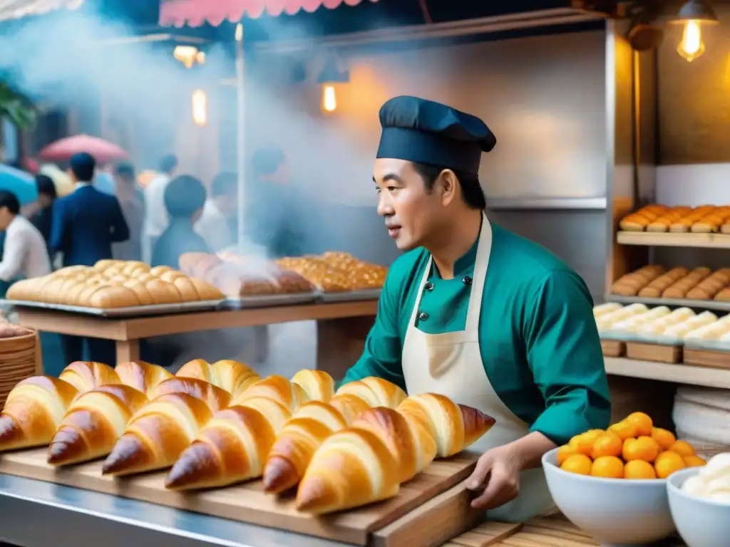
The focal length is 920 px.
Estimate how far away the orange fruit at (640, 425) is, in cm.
147.4
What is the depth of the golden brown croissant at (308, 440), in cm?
145.0
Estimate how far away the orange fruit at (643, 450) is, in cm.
141.4
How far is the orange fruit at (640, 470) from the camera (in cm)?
138.2
